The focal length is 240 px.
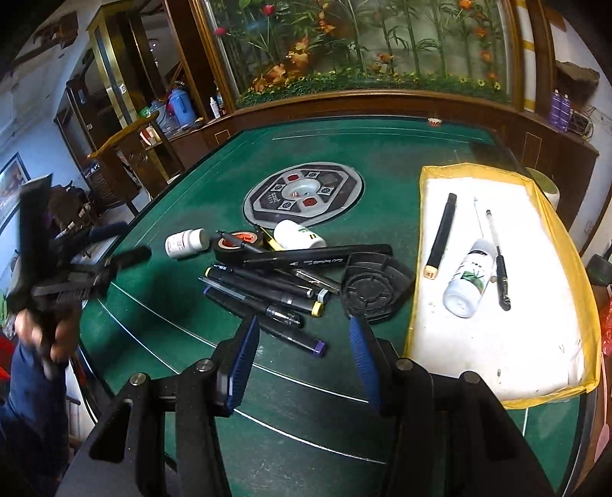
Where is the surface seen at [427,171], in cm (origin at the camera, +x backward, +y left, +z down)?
(-28.3, -17.2, -12.0)

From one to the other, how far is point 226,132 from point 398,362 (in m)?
1.733

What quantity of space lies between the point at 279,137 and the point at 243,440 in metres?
0.657

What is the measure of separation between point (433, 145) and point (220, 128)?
147.1 cm

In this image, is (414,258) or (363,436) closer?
(363,436)

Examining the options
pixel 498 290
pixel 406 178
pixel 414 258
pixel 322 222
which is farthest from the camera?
pixel 406 178

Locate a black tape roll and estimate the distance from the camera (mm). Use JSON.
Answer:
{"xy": [227, 255], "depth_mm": 250}

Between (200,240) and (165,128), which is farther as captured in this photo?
(165,128)

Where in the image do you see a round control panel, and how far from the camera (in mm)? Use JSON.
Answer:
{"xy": [302, 195], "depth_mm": 351}

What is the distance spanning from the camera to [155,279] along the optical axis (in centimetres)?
29.7

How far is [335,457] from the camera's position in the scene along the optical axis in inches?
4.86

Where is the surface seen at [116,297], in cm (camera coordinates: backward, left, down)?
(-29.3, 31.2, 6.7)

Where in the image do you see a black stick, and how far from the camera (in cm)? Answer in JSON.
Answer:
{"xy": [442, 237], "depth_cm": 21.8}

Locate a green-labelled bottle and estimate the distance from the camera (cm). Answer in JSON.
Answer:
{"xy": [469, 279], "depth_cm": 15.5}

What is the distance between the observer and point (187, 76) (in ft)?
3.787

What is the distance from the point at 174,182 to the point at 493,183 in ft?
2.275

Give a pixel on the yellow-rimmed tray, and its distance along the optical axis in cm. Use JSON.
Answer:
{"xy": [425, 230], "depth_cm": 24.1}

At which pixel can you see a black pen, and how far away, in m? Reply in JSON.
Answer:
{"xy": [499, 260], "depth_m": 0.184}

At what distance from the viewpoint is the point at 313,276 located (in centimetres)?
21.9

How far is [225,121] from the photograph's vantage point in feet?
4.461

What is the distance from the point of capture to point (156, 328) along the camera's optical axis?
23.6cm

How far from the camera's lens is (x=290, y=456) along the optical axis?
0.129m

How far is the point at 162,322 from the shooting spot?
0.792 feet
